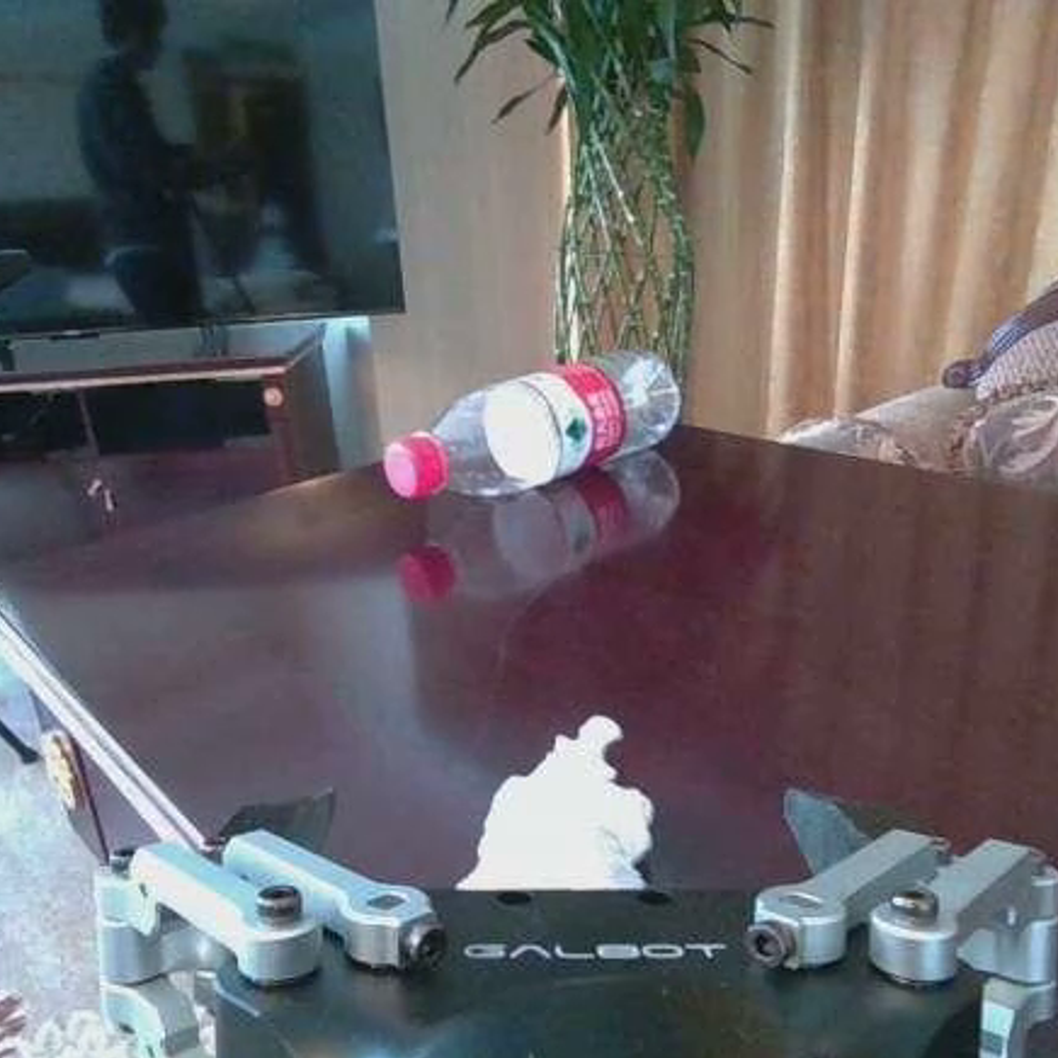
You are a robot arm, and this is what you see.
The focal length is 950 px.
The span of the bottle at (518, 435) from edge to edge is 0.059 m.
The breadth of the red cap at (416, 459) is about 0.033 m.
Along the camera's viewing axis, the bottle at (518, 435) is 0.537 m out.
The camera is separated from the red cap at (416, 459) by 0.492 m.
